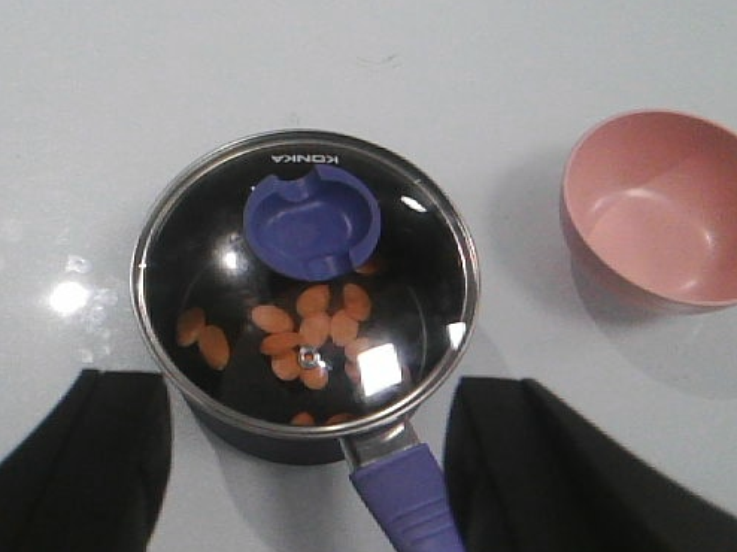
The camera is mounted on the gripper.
the lid located at column 306, row 267 - width (cm): 17.1
